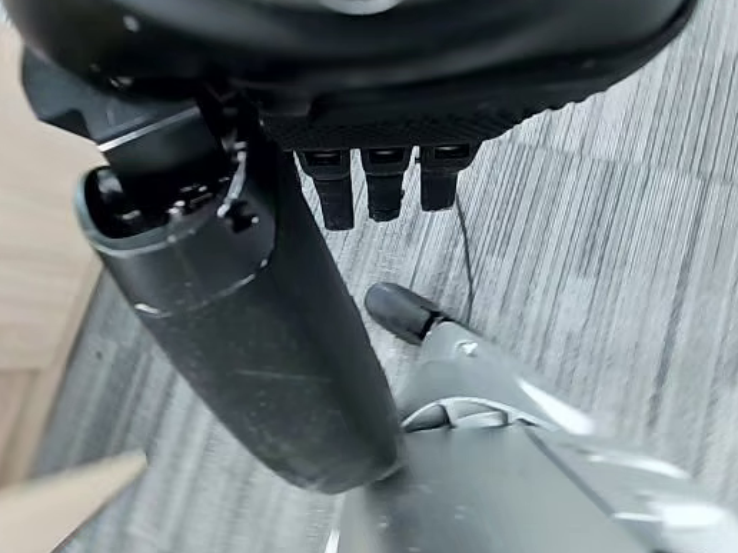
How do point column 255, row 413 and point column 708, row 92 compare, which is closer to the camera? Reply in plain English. It's point column 255, row 413.
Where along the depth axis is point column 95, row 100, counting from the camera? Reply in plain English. 2.3 inches, roughly.
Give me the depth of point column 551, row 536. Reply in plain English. Its depth is about 7.1 inches.
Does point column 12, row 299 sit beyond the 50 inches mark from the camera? No
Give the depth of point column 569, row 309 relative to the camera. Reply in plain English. That's 22.4 inches.
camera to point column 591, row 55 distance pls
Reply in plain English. 2.1 inches, roughly.
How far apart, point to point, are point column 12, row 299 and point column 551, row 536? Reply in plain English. The distance is about 25.1 inches.
